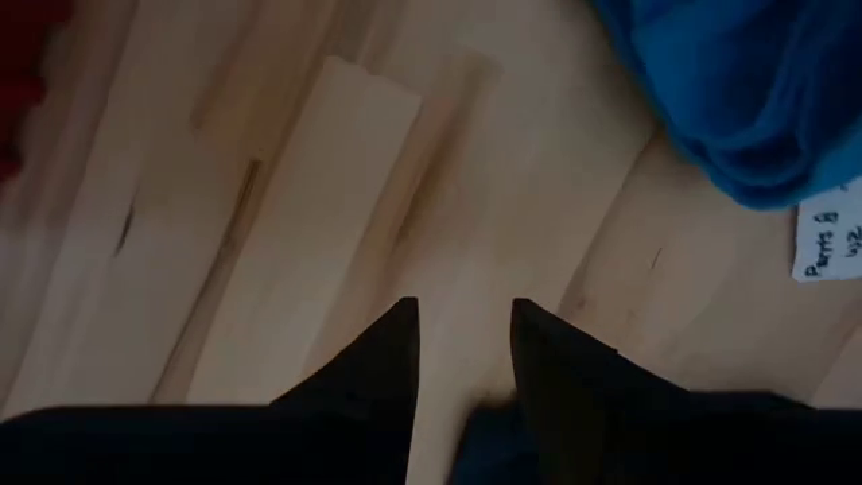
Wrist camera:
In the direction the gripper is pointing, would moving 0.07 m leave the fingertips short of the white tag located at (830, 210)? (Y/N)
Y

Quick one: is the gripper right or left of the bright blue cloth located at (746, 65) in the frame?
left

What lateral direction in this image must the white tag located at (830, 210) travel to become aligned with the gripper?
left

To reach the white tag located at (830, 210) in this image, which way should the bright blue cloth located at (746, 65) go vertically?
down

